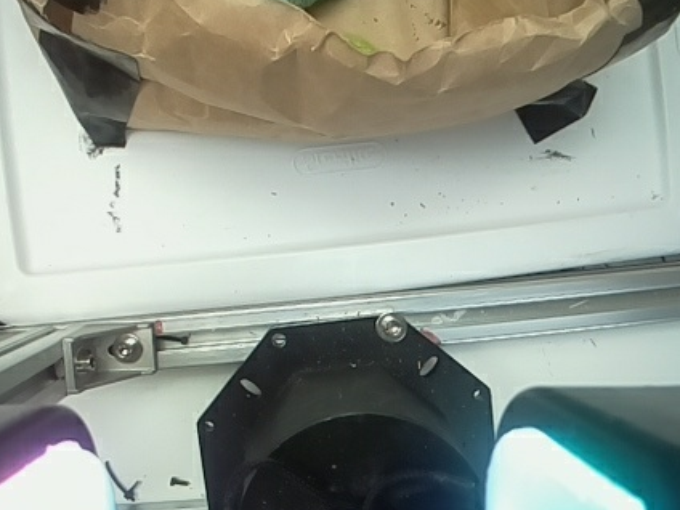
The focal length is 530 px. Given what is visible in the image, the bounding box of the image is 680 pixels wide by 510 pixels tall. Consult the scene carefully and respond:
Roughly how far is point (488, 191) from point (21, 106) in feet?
0.824

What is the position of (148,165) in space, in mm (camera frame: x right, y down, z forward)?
(-99, -46, 266)

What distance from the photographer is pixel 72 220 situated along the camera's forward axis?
0.263m

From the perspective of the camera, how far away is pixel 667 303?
29.7 centimetres

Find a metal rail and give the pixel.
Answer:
(116, 350)

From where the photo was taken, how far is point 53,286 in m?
0.261

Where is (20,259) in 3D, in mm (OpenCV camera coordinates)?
(-168, 2, 260)

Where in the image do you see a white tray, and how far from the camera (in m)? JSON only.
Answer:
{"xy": [356, 214], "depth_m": 0.276}

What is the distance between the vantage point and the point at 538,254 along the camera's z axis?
285 mm

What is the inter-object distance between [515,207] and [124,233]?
20.5 cm

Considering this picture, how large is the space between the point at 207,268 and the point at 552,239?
18.0cm

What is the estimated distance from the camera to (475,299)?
0.937 ft

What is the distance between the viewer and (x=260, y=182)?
27.2 centimetres

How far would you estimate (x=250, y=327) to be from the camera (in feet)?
0.892

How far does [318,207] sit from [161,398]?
0.441ft

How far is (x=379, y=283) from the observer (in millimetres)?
276
